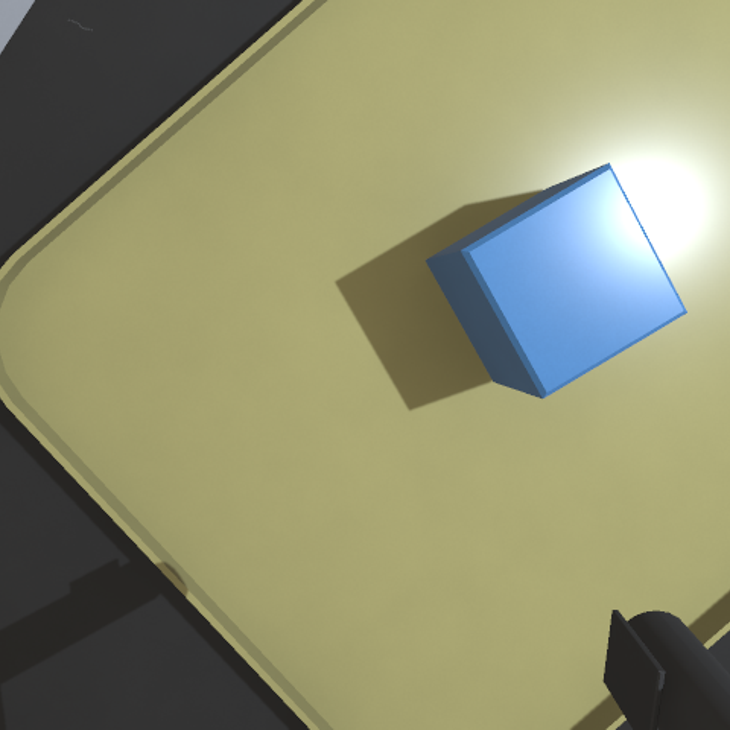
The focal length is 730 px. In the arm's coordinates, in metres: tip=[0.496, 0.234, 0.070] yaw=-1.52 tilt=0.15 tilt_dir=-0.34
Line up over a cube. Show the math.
Cube: at (557, 285)
Going straight down, the gripper lands at: (279, 459)
Gap right in the image ≈ 0.069 m
Gap up in the image ≈ 0.057 m
Image right, in the arm's axes = (cos(yaw), sin(yaw)) = (cos(-1.52), sin(-1.52)) = (0.051, -0.999)
Image up, in the arm's axes = (-sin(yaw), cos(yaw)) = (0.999, 0.051)
Move = gap right · image right + gap up · image up = 0.069 · (0.051, -0.999) + 0.057 · (0.999, 0.051) = (0.060, -0.066) m
Target = tip + move = (0.496, 0.234) + (0.060, -0.066) = (0.556, 0.168) m
Distance to move = √(0.060² + (-0.066)²) = 0.089 m
Lined up to begin with (within 0.02 m)? 0.089 ≥ 0.02, so no
